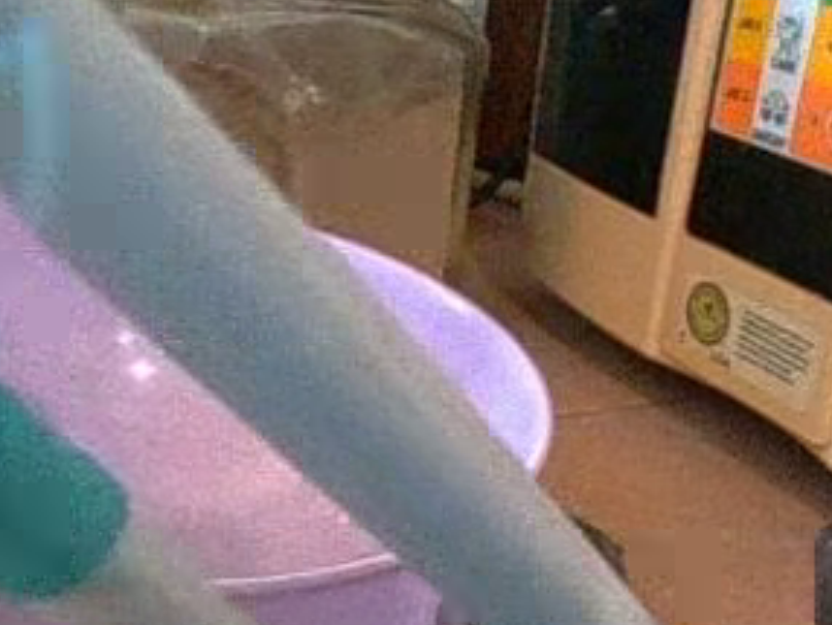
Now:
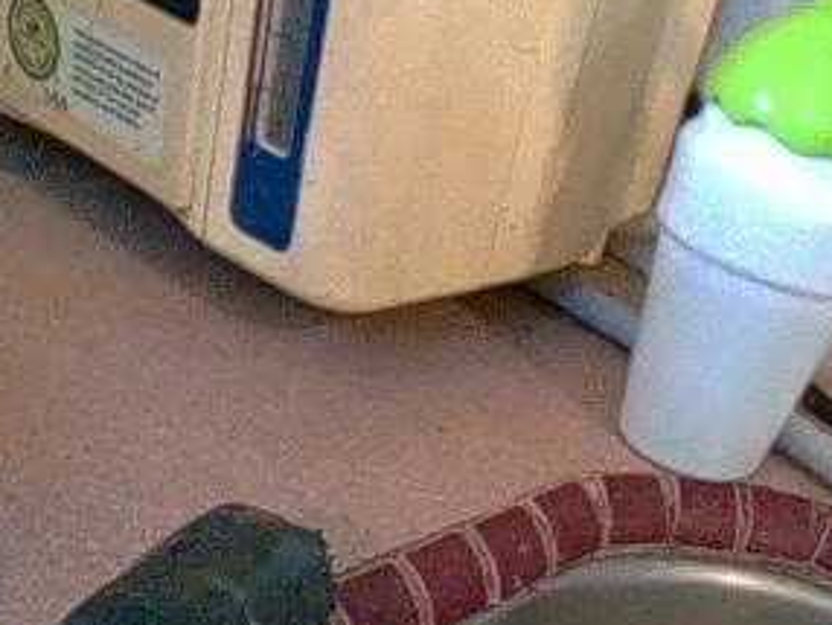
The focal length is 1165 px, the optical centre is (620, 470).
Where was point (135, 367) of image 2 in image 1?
[788, 572]
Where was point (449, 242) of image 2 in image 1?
out of view
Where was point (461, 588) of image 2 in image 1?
out of view
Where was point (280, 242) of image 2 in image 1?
out of view
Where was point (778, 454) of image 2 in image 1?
out of view
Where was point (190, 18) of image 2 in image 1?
out of view
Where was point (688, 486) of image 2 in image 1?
out of view
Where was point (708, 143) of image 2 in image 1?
out of view
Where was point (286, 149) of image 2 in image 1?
out of view
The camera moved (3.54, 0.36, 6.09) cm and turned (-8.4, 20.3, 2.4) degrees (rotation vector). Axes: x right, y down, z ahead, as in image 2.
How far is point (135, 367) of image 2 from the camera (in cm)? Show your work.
Same point in image 1: (788, 572)
Lens distortion: small
With the camera's turn undone = (788, 572) rotated by (8.4, -20.3, -2.4) degrees = (370, 401)
Parallax in x = 370 − 135 = 235 px
Pixels from centre = 370 − 620 = -250 px
Depth = (focal length × move right − pixels from centre × move ahead) / parallax = (1165 × 3.54 − (-250) × 6.09) / 235 = (4124.1 − (-1522.5)) / 235 = 5646.6 / 235 = 24.0 cm
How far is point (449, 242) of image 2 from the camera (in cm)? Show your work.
Same point in image 1: out of view, so can't triangulate
Estimated depth ≈ 25.9 cm
